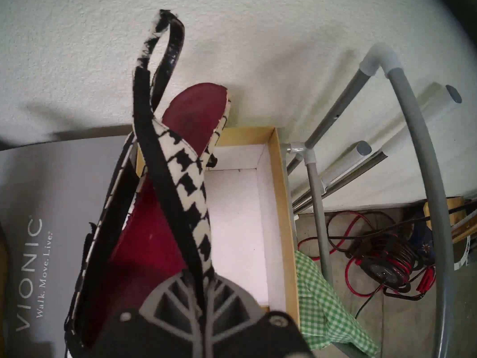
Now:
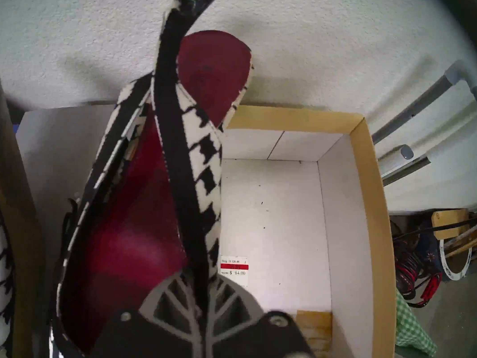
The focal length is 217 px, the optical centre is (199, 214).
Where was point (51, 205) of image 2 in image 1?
[15, 224]
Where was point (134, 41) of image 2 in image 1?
[74, 87]
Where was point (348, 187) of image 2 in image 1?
[270, 192]
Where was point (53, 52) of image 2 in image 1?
[15, 100]
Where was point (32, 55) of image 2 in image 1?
[0, 103]
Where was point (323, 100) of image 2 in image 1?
[255, 112]
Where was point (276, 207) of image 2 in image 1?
[216, 213]
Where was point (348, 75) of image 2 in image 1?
[268, 87]
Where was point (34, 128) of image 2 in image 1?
[4, 165]
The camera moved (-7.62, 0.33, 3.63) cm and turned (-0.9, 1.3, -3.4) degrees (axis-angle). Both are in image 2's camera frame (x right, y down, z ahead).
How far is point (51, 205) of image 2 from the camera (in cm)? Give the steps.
Match in image 1: (15, 224)
Lens distortion: too large to triangulate
Estimated depth ≈ 15.0 cm
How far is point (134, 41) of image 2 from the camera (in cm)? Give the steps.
Match in image 1: (74, 87)
Lens distortion: too large to triangulate
Estimated depth ≈ 17.6 cm
